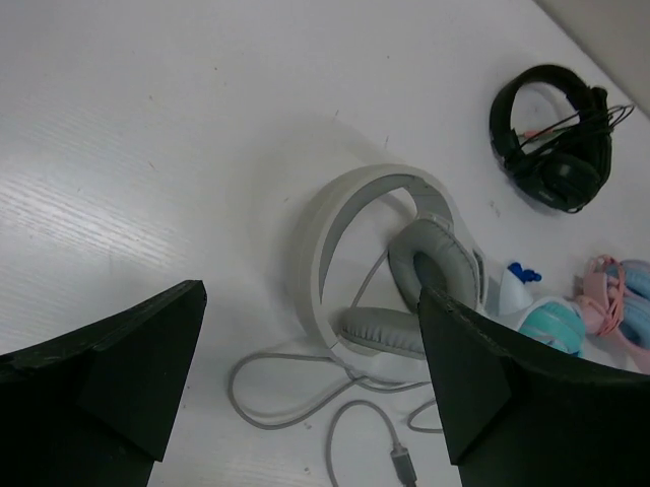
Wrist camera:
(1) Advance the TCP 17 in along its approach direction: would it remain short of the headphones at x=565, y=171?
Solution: No
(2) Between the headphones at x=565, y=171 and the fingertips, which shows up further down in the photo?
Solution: The fingertips
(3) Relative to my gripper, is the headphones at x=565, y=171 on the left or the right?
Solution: Right
